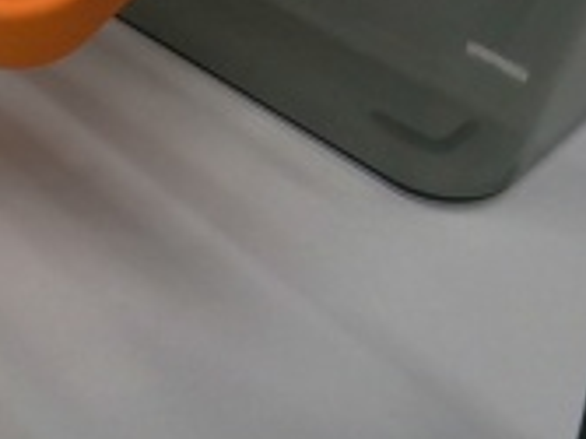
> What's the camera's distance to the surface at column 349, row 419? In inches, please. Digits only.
6.2
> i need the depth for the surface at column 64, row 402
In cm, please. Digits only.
15.1
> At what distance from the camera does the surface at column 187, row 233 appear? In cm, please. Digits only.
18.7
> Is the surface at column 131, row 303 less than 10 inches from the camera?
yes
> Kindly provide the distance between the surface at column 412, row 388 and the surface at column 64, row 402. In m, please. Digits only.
0.072
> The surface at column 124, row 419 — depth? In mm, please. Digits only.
150
